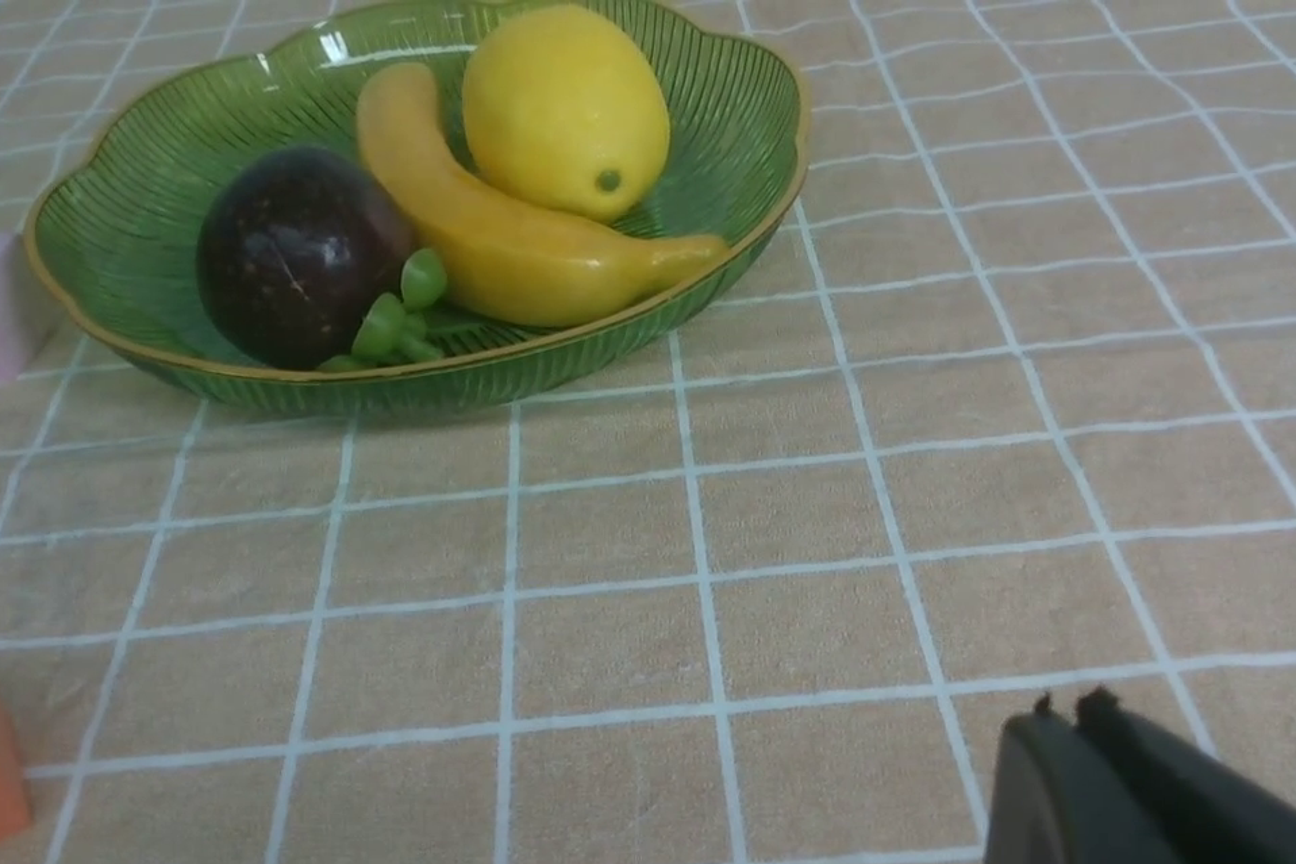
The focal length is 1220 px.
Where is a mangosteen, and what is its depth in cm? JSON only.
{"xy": [295, 253], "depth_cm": 33.5}
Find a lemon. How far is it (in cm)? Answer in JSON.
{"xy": [565, 108], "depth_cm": 36.6}
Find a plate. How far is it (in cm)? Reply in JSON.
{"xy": [111, 230], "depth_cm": 41.8}
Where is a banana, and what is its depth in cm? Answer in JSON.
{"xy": [502, 230], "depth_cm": 36.3}
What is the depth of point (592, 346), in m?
0.324
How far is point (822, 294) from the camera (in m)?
0.380
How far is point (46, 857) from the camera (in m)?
0.263
